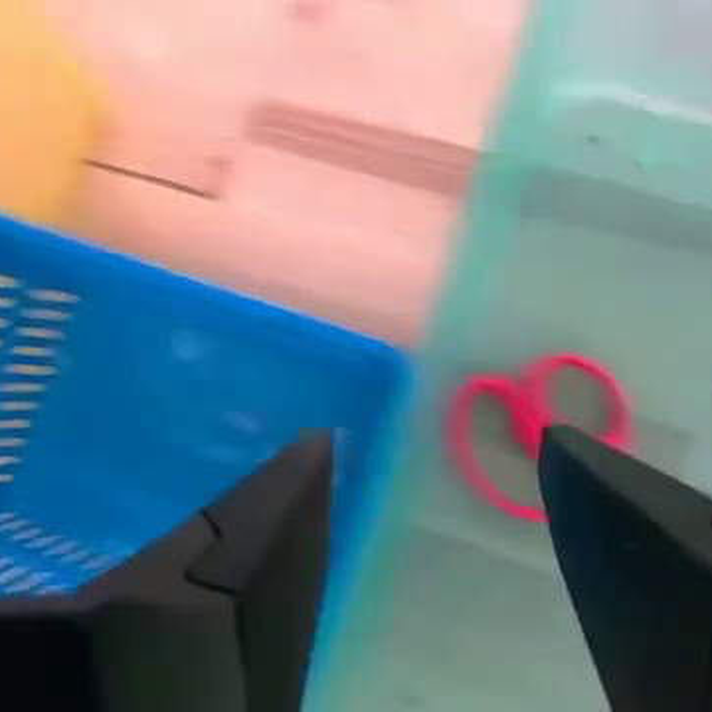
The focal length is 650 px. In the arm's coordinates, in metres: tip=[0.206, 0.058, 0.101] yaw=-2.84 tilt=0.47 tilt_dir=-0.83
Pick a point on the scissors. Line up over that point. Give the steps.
Scissors: pixel (523, 392)
Where the gripper would land: (490, 424)
Error right in the picture ≈ 0.011 m
Error up in the picture ≈ 0.011 m
Picture right, in the arm's axes = (cos(yaw), sin(yaw)) = (cos(-2.84), sin(-2.84)) = (-0.955, -0.297)
Picture up, in the arm's axes = (-sin(yaw), cos(yaw)) = (0.297, -0.955)
Move = error right × picture right + error up × picture up = 0.011 × (-0.955, -0.297) + 0.011 × (0.297, -0.955) = (-0.007, -0.014) m
New position = tip + move = (0.206, 0.058) + (-0.007, -0.014) = (0.199, 0.044) m
Distance to move = √((-0.007)² + (-0.014)²) = 0.016 m
Already lined up (within 0.02 m)? 0.016 < 0.02, so yes
